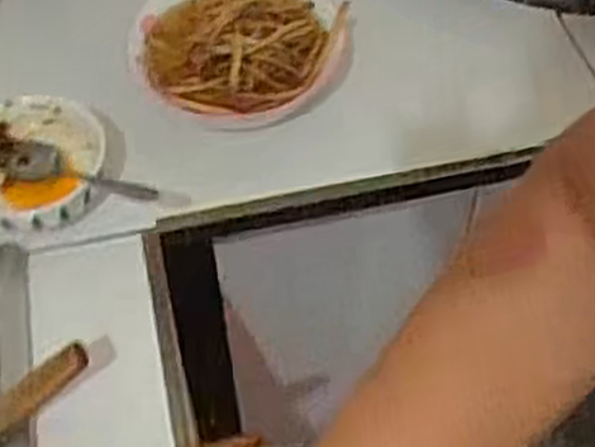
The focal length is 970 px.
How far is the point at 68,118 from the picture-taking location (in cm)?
71.7

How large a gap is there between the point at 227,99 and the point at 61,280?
0.185 meters

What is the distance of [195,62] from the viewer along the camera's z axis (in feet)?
2.466

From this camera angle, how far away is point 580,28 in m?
0.799

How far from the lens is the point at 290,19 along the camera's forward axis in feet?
2.522

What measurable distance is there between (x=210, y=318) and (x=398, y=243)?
0.884 ft

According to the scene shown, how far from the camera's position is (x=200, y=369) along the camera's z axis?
79.5cm

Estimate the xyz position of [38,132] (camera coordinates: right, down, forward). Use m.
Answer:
(-0.196, -0.069, 0.721)

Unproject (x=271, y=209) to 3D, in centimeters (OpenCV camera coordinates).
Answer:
(-1.9, -1.1, 72.2)

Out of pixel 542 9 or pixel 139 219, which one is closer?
pixel 139 219

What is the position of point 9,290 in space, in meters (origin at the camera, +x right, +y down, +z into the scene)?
(-0.212, 0.050, 0.707)

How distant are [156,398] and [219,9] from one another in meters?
0.313

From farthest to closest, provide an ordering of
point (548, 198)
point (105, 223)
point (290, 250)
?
point (290, 250) → point (105, 223) → point (548, 198)

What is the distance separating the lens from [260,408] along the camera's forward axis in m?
1.046

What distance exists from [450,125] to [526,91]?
0.237 feet

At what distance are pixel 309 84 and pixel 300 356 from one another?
0.380 m

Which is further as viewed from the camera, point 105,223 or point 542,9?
point 542,9

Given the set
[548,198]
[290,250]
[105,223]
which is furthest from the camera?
[290,250]

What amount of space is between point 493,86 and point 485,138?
5.2 cm

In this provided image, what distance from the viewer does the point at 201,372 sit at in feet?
2.618

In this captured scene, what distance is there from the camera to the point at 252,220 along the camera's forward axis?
28.79 inches

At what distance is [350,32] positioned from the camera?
0.739m

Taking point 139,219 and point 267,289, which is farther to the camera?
point 267,289
